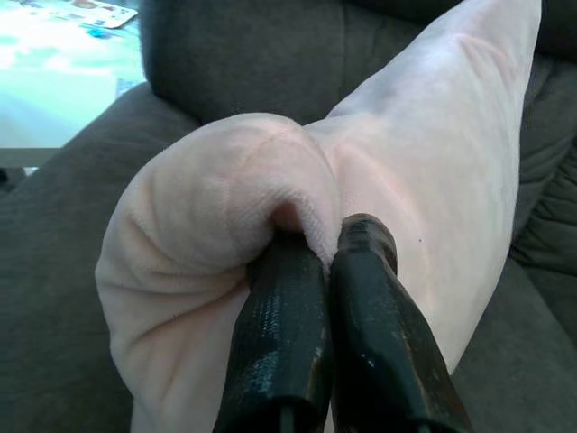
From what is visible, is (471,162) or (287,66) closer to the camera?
(471,162)

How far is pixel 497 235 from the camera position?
19.0cm

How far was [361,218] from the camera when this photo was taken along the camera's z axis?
89 mm

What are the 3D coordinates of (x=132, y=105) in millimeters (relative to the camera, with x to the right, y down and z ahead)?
(-217, -149, 504)

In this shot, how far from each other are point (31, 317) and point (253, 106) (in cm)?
33.7

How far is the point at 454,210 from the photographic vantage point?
161 mm

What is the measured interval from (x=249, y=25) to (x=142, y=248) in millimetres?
433

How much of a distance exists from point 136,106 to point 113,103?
0.167 feet

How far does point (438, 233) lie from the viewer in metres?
0.144

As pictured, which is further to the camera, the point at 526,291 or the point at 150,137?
the point at 526,291

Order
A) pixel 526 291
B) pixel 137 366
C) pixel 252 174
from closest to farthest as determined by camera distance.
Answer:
pixel 252 174 < pixel 137 366 < pixel 526 291

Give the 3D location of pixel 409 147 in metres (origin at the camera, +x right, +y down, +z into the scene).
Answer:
(0.054, -0.029, 0.163)

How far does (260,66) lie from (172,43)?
11.6 centimetres

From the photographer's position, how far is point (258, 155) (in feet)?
0.248

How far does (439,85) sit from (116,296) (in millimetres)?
204

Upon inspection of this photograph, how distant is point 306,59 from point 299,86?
0.113 feet

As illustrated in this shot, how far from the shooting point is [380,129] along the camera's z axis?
0.167 metres

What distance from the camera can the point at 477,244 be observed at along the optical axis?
168mm

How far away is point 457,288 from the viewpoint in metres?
0.145

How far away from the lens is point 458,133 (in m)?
0.196

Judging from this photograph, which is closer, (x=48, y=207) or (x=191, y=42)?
(x=48, y=207)

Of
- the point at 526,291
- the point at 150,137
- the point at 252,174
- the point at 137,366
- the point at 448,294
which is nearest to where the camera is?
the point at 252,174

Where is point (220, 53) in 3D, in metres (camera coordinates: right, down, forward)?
(-0.087, -0.201, 0.459)
